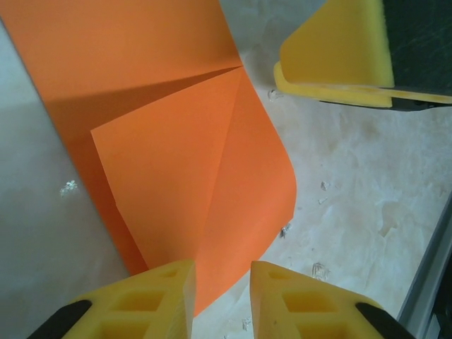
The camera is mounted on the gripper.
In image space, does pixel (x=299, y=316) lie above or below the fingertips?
below
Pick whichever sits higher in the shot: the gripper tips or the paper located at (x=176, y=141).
the paper located at (x=176, y=141)
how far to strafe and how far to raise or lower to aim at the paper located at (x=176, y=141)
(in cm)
2.1 cm left / 3.0 cm up
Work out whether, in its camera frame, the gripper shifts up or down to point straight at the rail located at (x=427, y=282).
down
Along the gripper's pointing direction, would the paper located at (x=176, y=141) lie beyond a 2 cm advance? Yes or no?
yes
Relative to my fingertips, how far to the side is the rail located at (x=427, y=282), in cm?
20.5 cm right
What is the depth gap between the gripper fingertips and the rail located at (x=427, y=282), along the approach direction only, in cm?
13.2 cm
